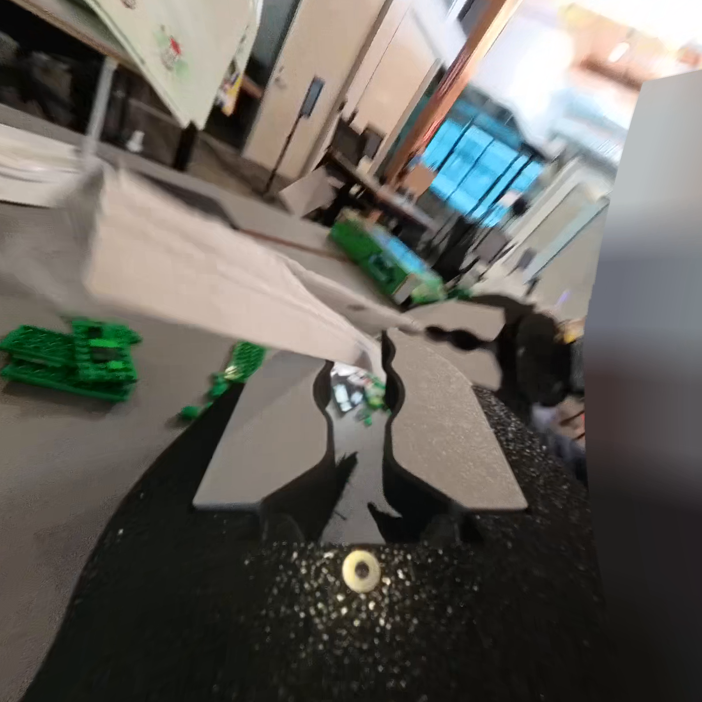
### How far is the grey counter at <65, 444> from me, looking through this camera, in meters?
0.195 meters

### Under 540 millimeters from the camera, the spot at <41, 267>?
yes

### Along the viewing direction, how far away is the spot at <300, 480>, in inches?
2.6 inches

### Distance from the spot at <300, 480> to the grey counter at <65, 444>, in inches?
8.2 inches

